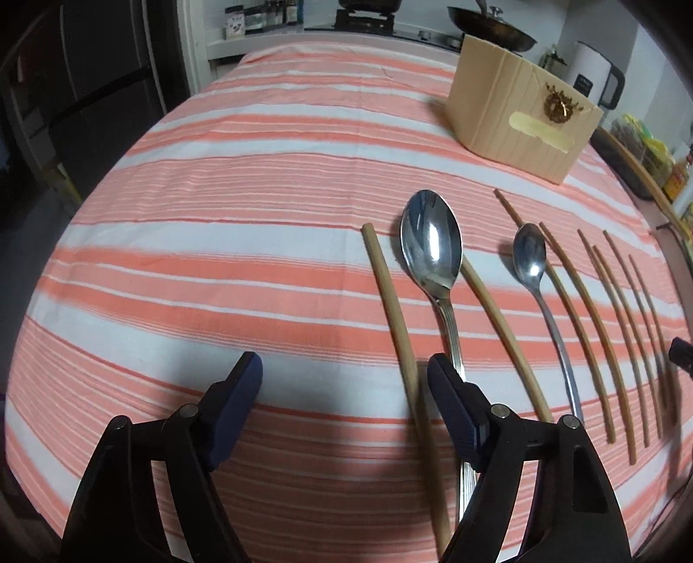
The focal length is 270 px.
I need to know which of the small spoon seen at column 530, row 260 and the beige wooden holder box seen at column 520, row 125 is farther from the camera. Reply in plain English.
The beige wooden holder box is more distant.
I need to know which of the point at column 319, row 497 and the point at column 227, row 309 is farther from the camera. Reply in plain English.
The point at column 227, row 309 is more distant.
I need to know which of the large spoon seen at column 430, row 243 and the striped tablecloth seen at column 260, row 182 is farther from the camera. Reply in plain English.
The striped tablecloth is more distant.
